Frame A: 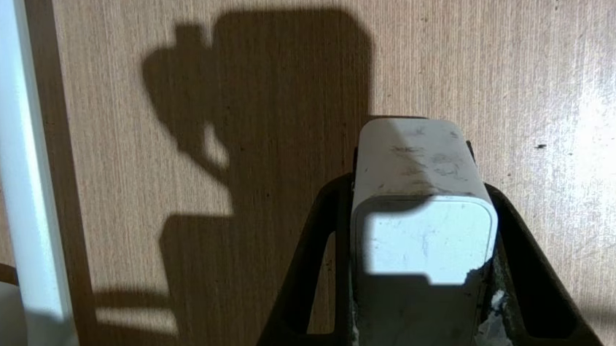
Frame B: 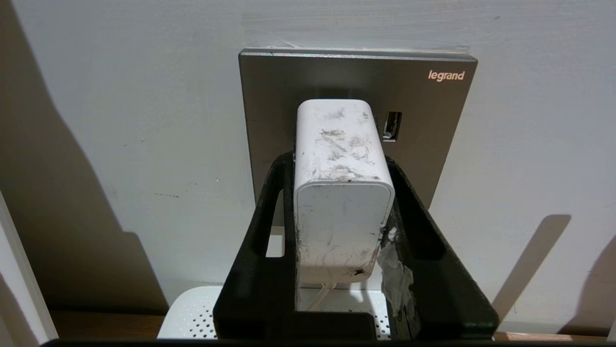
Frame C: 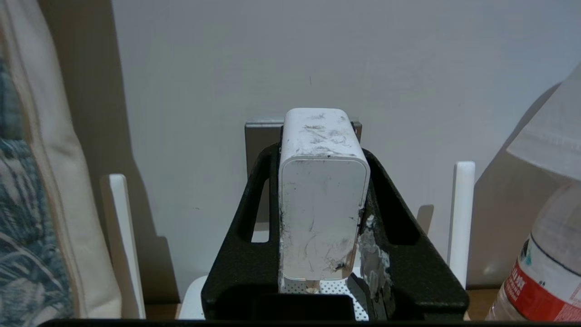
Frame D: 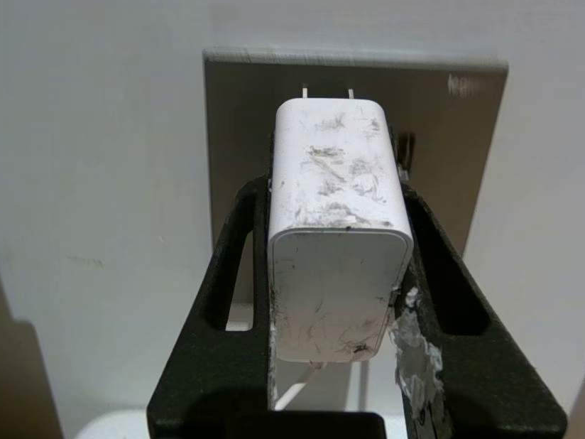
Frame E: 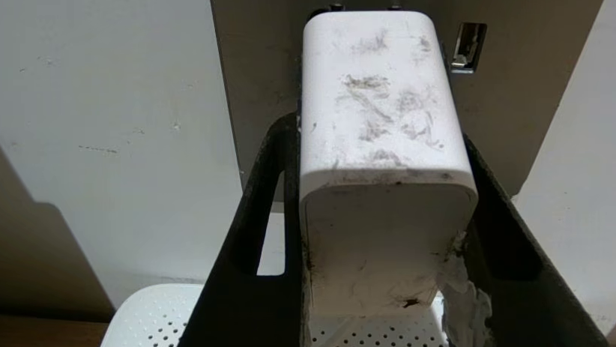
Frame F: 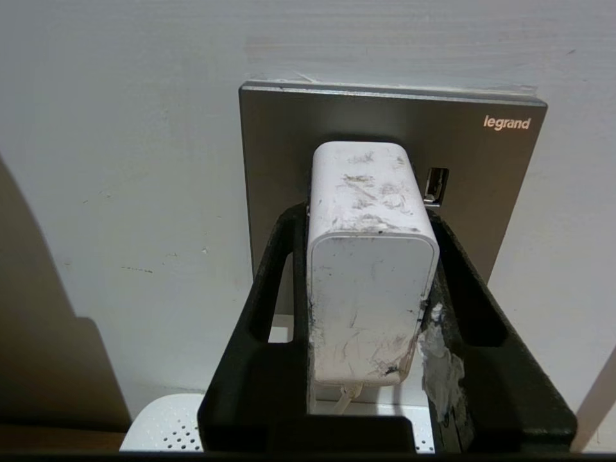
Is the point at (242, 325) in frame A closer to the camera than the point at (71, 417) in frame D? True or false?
True

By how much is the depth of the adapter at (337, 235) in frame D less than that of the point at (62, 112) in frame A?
95mm

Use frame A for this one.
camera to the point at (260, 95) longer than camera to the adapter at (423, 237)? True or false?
True

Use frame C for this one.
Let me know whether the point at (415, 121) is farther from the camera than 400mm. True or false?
False

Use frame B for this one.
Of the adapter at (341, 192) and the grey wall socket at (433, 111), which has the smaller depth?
The adapter

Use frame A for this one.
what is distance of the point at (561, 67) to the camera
140mm

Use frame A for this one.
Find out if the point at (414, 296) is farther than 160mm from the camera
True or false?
False

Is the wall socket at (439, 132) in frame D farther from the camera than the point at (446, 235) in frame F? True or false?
True

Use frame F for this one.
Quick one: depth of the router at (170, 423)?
212mm

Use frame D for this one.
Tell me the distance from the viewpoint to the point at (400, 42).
140mm

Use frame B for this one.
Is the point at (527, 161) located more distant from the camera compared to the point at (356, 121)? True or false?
True

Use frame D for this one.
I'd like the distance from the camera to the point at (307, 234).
92mm

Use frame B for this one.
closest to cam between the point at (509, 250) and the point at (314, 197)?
The point at (314, 197)

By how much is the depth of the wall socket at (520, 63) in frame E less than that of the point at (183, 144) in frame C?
122mm

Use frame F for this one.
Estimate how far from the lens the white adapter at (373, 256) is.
94mm

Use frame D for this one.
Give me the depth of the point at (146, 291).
189mm

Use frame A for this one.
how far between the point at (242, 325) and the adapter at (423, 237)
107mm

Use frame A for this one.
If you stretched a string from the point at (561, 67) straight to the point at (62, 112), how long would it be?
173mm

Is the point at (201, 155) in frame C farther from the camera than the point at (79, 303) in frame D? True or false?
True

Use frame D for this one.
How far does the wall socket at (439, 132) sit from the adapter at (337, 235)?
70mm

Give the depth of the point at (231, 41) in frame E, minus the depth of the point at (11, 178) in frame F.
-42mm

